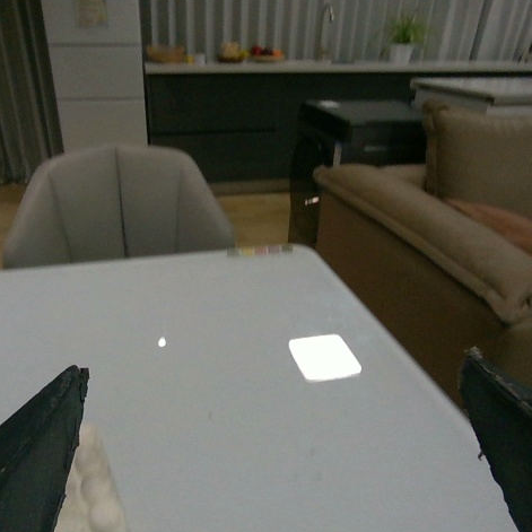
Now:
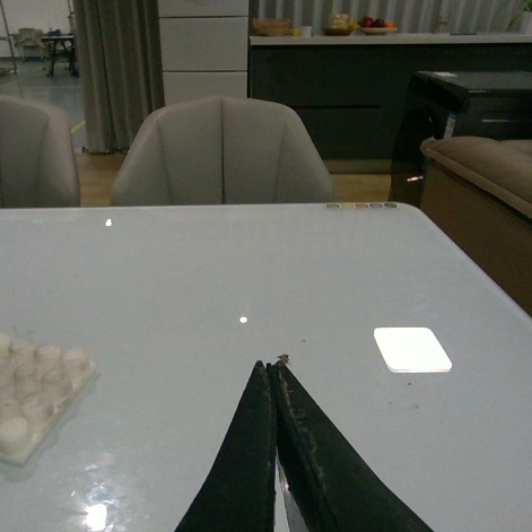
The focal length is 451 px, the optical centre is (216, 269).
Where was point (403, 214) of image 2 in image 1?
[298, 258]
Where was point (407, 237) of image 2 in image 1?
[304, 283]
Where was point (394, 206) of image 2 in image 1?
[290, 249]
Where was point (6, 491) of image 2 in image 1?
out of view
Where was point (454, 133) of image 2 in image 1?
[341, 161]
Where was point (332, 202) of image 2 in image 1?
[232, 248]
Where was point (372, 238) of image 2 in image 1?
[271, 287]
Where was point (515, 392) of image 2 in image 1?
[406, 446]
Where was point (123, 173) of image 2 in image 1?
[14, 230]
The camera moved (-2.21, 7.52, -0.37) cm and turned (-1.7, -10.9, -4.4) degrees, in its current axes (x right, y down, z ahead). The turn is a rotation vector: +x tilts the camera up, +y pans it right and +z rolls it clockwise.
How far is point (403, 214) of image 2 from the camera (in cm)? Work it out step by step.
Match in image 1: (298, 258)
Lens distortion: small
Corrected for the turn = (298, 258) rotated by (1.7, 10.9, 4.4) degrees = (392, 254)
Shift in y = 254 - 214 = 40 px
Pixels from centre = 254 - 269 = -15 px
Depth = (focal length * move down - pixels from centre * move ahead) / shift = (451 * 7.52 - (-15) * (-0.37)) / 40 = (3391.52 - 5.55) / 40 = 3385.97 / 40 = 84.6 cm
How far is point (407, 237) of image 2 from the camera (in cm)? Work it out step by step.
Match in image 1: (304, 283)
Lens distortion: small
Corrected for the turn = (304, 283) rotated by (1.7, 10.9, 4.4) degrees = (397, 281)
Shift in y = 281 - 237 = 44 px
Pixels from centre = 281 - 269 = 12 px
Depth = (focal length * move down - pixels from centre * move ahead) / shift = (451 * 7.52 - 12 * (-0.37)) / 44 = (3391.52 - (-4.44)) / 44 = 3395.96 / 44 = 77.2 cm
